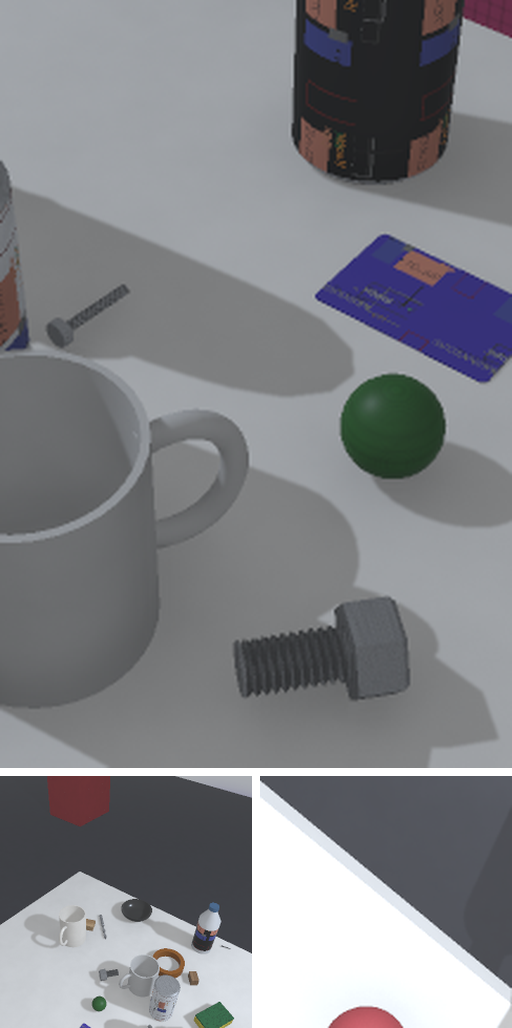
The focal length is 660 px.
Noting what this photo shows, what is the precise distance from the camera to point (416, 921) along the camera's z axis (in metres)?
0.252

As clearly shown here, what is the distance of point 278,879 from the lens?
24.8 cm

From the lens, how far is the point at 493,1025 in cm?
24.3

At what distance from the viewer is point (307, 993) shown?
25.2 centimetres
